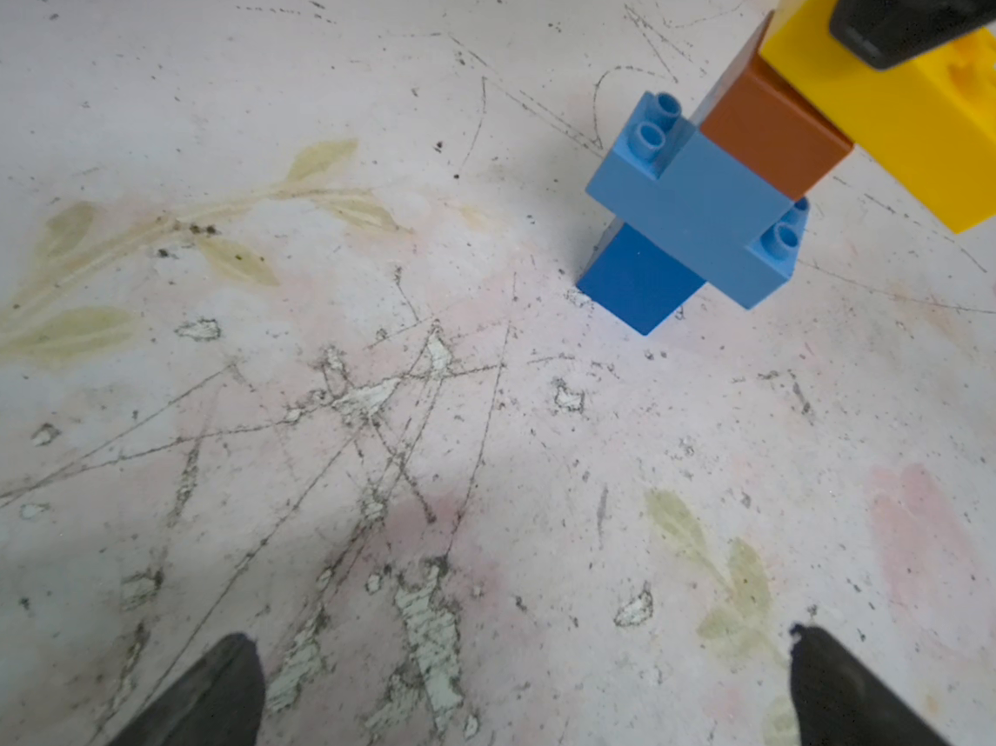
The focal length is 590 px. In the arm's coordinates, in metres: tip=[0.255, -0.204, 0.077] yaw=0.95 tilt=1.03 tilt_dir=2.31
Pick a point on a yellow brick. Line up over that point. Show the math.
Yellow brick: at (912, 115)
Going straight down, the gripper lands at: (441, 678)
Offset right in the picture ≈ 0.072 m
Offset up in the picture ≈ 0.097 m
Picture right, in the arm's axes = (cos(yaw), sin(yaw)) = (cos(0.95), sin(0.95)) = (0.582, 0.813)
Picture up, in the arm's axes = (-sin(yaw), cos(yaw)) = (-0.813, 0.582)
Move = offset right × picture right + offset up × picture up = 0.072 × (0.582, 0.813) + 0.097 × (-0.813, 0.582) = (-0.037, 0.115) m
New position = tip + move = (0.255, -0.204) + (-0.037, 0.115) = (0.218, -0.089) m
Length of the move = √((-0.037)² + 0.115²) = 0.121 m
Lined up before moving (within 0.02 m)? 0.121 ≥ 0.02, so no
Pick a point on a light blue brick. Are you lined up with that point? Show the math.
Light blue brick: at (695, 206)
Going straight down, the gripper lands at: (441, 678)
Offset right in the picture ≈ 0.051 m
Offset up in the picture ≈ 0.108 m
Picture right, in the arm's axes = (cos(yaw), sin(yaw)) = (cos(0.95), sin(0.95)) = (0.582, 0.813)
Picture up, in the arm's axes = (-sin(yaw), cos(yaw)) = (-0.813, 0.582)
Move = offset right × picture right + offset up × picture up = 0.051 × (0.582, 0.813) + 0.108 × (-0.813, 0.582) = (-0.058, 0.104) m
New position = tip + move = (0.255, -0.204) + (-0.058, 0.104) = (0.197, -0.100) m
Length of the move = √((-0.058)² + 0.104²) = 0.119 m
Lined up (within 0.02 m)? 0.119 ≥ 0.02, so no
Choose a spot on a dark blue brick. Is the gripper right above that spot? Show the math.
Dark blue brick: at (637, 283)
Going straight down, the gripper lands at: (441, 678)
Offset right in the picture ≈ 0.055 m
Offset up in the picture ≈ 0.111 m
Picture right, in the arm's axes = (cos(yaw), sin(yaw)) = (cos(0.95), sin(0.95)) = (0.582, 0.813)
Picture up, in the arm's axes = (-sin(yaw), cos(yaw)) = (-0.813, 0.582)
Move = offset right × picture right + offset up × picture up = 0.055 × (0.582, 0.813) + 0.111 × (-0.813, 0.582) = (-0.058, 0.109) m
New position = tip + move = (0.255, -0.204) + (-0.058, 0.109) = (0.197, -0.095) m
Length of the move = √((-0.058)² + 0.109²) = 0.123 m
Lined up (within 0.02 m)? 0.123 ≥ 0.02, so no
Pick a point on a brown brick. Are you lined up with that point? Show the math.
Brown brick: at (772, 130)
Going straight down, the gripper lands at: (441, 678)
Offset right in the picture ≈ 0.054 m
Offset up in the picture ≈ 0.106 m
Picture right, in the arm's axes = (cos(yaw), sin(yaw)) = (cos(0.95), sin(0.95)) = (0.582, 0.813)
Picture up, in the arm's axes = (-sin(yaw), cos(yaw)) = (-0.813, 0.582)
Move = offset right × picture right + offset up × picture up = 0.054 × (0.582, 0.813) + 0.106 × (-0.813, 0.582) = (-0.055, 0.106) m
New position = tip + move = (0.255, -0.204) + (-0.055, 0.106) = (0.200, -0.098) m
Length of the move = √((-0.055)² + 0.106²) = 0.119 m
Lined up (within 0.02 m)? 0.119 ≥ 0.02, so no
